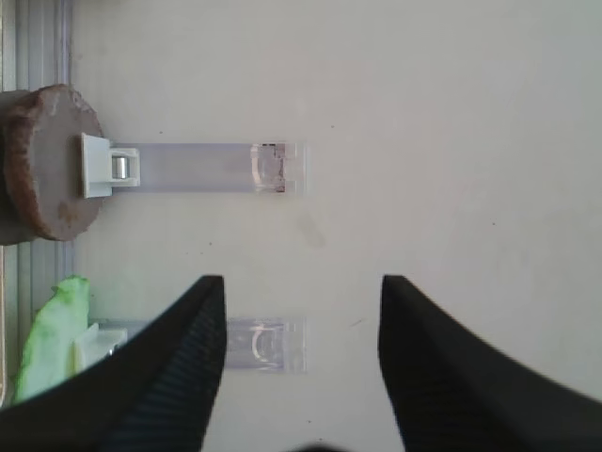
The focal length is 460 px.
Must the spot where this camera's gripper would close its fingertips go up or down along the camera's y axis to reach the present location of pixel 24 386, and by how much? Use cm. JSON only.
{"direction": "down", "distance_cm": 6.2}

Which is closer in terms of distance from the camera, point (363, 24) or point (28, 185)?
point (28, 185)

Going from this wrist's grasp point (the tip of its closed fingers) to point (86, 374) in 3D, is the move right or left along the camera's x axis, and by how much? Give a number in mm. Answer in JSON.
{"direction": "left", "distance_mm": 34}

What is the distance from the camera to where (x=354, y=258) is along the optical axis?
0.325m

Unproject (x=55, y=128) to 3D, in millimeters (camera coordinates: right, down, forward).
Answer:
(-135, -45, 252)

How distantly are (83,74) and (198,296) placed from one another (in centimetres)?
27.7

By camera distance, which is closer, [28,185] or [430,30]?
[28,185]

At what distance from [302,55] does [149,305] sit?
0.206 meters

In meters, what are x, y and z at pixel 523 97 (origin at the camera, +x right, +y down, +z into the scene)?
(0.151, -0.078, 0.318)

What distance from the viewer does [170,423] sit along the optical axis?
0.250 ft

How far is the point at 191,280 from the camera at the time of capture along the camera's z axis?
12.85 inches

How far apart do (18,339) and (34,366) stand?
0.368 feet

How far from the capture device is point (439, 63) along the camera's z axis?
317 mm

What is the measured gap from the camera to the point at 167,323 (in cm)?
9.1

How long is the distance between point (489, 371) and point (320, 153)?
10.10 inches

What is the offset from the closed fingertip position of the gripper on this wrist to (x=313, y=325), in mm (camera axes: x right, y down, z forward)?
(8, 56, 205)

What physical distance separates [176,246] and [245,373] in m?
0.103

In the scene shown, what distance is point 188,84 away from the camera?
0.320 meters

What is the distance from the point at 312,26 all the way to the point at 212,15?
6.9 cm

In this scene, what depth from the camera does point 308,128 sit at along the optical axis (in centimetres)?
32.0

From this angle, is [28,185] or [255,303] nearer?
[28,185]

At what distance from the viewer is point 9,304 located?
1.070 feet

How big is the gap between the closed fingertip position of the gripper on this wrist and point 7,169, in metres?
0.187

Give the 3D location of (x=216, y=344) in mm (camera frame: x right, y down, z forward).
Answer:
(-21, 32, 110)

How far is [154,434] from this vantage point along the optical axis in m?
0.068
